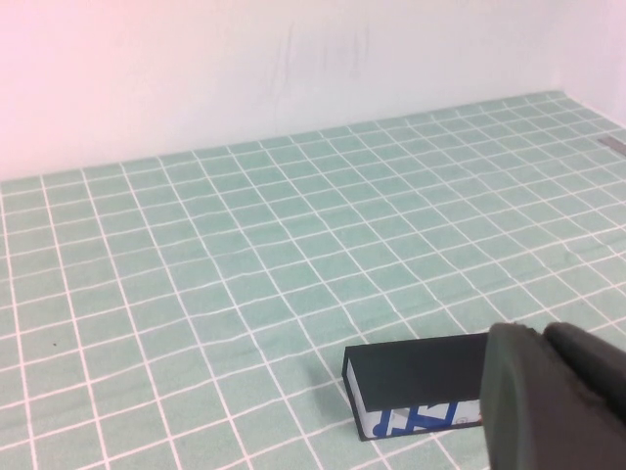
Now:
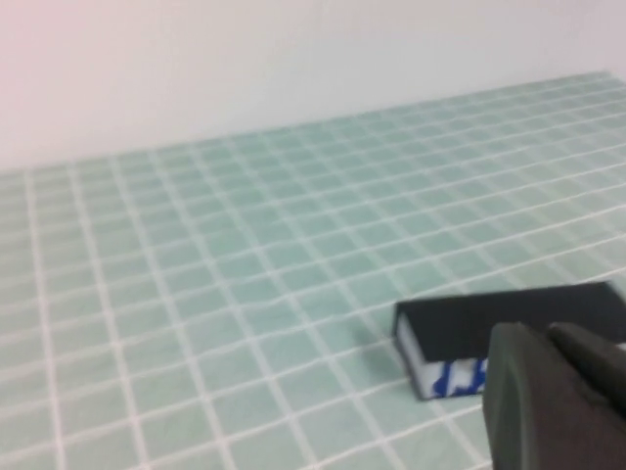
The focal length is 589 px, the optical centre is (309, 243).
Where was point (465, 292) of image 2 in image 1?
[410, 331]
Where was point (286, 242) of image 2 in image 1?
[250, 273]
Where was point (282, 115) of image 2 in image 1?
[251, 131]
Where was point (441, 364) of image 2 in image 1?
[379, 412]
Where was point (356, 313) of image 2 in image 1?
[310, 351]
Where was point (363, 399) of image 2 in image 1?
[314, 439]
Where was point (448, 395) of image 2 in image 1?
[387, 435]
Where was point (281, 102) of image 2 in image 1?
[250, 120]
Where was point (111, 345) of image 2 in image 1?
[84, 383]
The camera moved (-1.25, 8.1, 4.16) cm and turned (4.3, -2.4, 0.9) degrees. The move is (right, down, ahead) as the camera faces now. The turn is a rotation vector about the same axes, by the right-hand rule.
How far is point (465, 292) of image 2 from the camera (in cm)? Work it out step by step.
Same point in image 1: (410, 331)
Lens distortion: small
Without the rotation = (410, 331) rotated by (-4.3, 2.4, -0.9) degrees = (439, 376)
Shift in y = 376 - 292 = 84 px
Pixels from centre = 376 - 243 = 133 px
Depth = (focal length * move down - pixels from centre * move ahead) / shift = (589 * 8.1 - 133 * 4.16) / 84 = (4770.9 - 553.28) / 84 = 4217.62 / 84 = 50.2 cm
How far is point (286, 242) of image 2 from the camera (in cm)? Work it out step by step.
Same point in image 1: (250, 273)
Lens distortion: small
Without the rotation = (250, 273) rotated by (-4.3, 2.4, -0.9) degrees = (275, 318)
Shift in y = 318 - 242 = 76 px
Pixels from centre = 318 - 243 = 75 px
Depth = (focal length * move down - pixels from centre * move ahead) / shift = (589 * 8.1 - 75 * 4.16) / 76 = (4770.9 - 312) / 76 = 4458.9 / 76 = 58.7 cm
